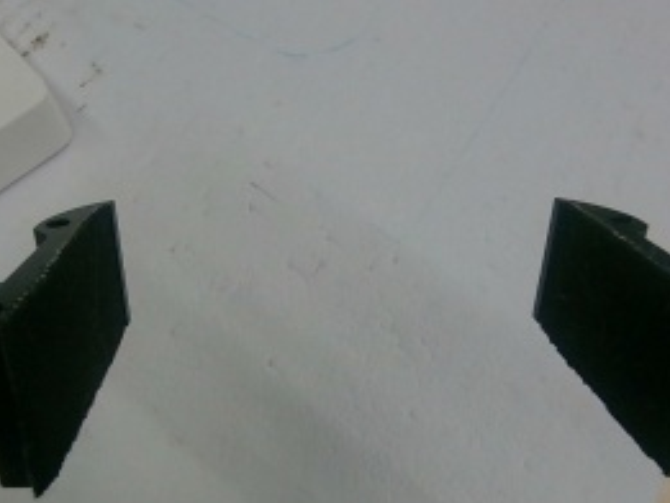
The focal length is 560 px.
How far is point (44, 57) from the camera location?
244 millimetres

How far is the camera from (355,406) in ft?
0.644

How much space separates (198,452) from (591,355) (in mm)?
133

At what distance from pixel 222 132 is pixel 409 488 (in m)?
0.158

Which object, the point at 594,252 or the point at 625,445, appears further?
the point at 625,445

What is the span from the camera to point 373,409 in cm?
19.7

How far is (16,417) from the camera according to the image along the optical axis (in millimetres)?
70

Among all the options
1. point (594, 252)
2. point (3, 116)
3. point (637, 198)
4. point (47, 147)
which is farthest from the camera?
point (637, 198)

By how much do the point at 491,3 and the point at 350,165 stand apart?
4.82 inches

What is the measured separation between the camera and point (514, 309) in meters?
0.219

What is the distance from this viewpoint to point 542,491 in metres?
0.192

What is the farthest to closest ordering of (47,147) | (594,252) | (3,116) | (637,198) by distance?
1. (637,198)
2. (47,147)
3. (3,116)
4. (594,252)

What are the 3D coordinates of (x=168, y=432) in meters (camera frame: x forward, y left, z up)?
(0.185, 0.057, -0.062)

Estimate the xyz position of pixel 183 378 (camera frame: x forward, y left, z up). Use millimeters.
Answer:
(193, 54, -45)

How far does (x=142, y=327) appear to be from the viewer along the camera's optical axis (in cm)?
19.9

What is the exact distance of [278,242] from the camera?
8.63 inches

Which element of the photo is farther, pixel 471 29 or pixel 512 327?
pixel 471 29

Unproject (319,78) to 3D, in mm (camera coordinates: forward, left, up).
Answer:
(255, 8, 79)

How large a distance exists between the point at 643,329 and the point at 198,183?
6.97 inches

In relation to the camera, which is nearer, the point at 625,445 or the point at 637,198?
the point at 625,445

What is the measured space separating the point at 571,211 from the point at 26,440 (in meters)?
0.095

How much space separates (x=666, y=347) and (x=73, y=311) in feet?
0.294

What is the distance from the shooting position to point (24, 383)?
72mm
